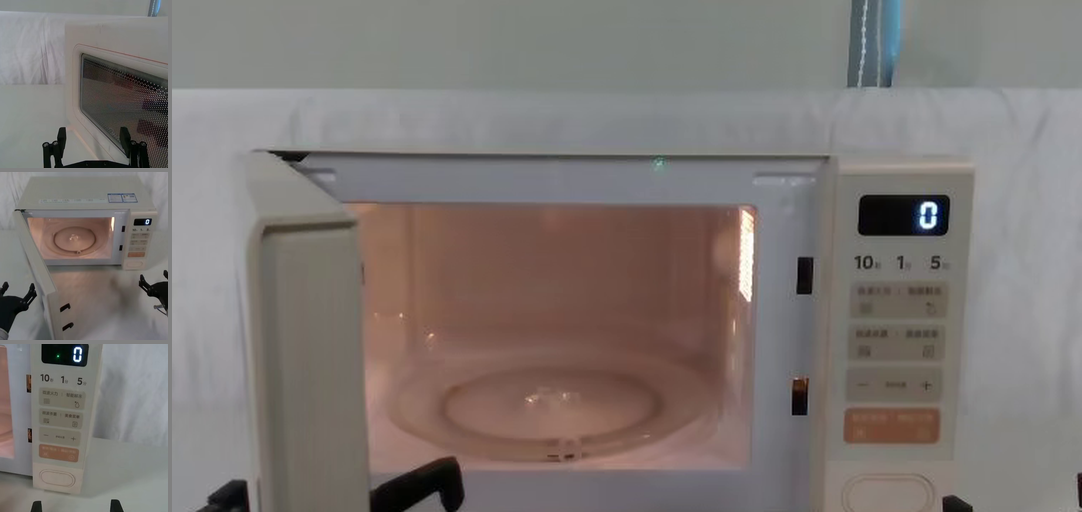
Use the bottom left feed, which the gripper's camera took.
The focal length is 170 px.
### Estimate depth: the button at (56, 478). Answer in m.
0.278 metres

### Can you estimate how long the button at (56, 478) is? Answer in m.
0.058 metres

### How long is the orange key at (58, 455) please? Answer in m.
0.058 metres

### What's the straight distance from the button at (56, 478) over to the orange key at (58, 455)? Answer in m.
0.044 metres

